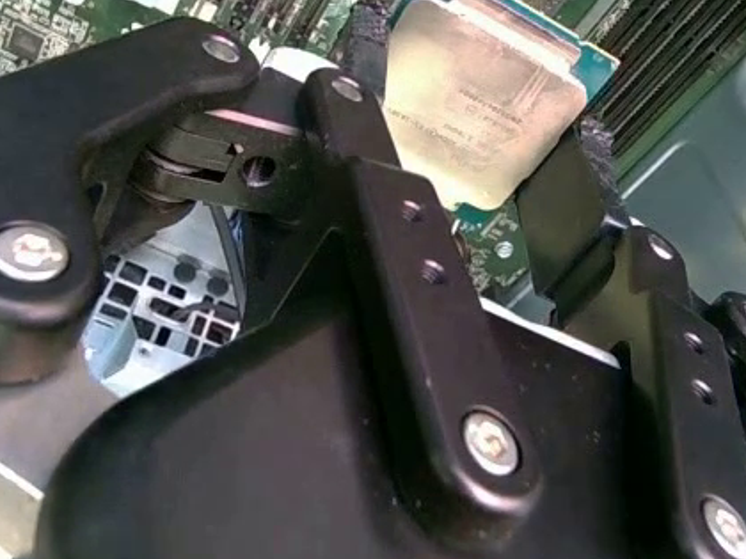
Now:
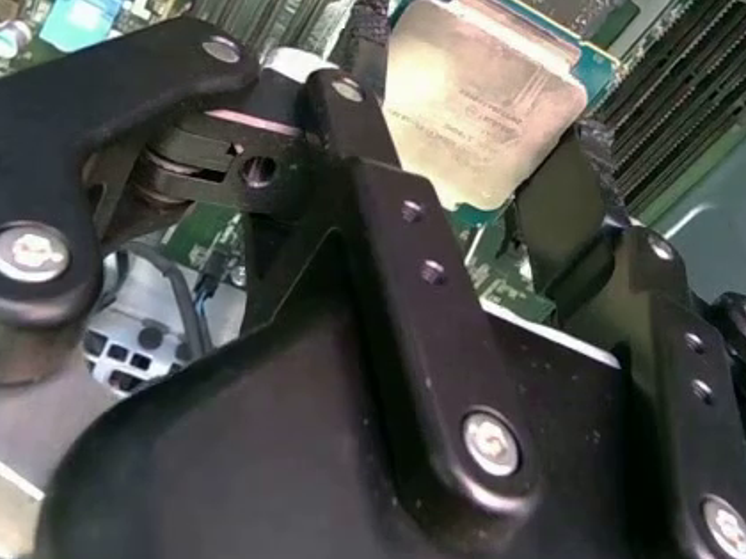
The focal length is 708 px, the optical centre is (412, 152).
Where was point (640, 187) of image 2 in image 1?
[624, 128]
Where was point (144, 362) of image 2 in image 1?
[180, 293]
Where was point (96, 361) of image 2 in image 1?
[139, 290]
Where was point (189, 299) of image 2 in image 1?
[227, 224]
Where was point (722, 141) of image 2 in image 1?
[697, 84]
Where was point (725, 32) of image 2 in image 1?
out of view
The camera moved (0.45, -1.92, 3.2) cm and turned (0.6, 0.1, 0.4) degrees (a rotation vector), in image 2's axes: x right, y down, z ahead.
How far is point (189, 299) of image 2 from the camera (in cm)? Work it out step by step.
Same point in image 1: (227, 224)
Lens distortion: small
With the camera's turn undone = (227, 224) rotated by (-0.6, -0.1, -0.4) degrees = (226, 233)
Parallax in y = 233 - 299 = -66 px
Pixels from centre = 233 - 152 = 81 px
Depth = (focal length · move down - pixels from centre · move ahead) / parallax = (708 · (-1.92) - 81 · 3.2) / (-66) = (-1359.36 - 259.2) / (-66) = -1618.56 / (-66) = 24.5 cm
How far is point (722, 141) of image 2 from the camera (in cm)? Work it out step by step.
Same point in image 1: (697, 84)
Lens distortion: small
With the camera's turn undone = (697, 84) rotated by (-0.6, -0.1, -0.4) degrees = (695, 90)
Parallax in y = 90 - 141 = -51 px
Pixels from centre = 90 - 152 = -62 px
Depth = (focal length · move down - pixels from centre · move ahead) / parallax = (708 · (-1.92) - (-62) · 3.2) / (-51) = (-1359.36 - (-198.4)) / (-51) = -1160.96 / (-51) = 22.8 cm
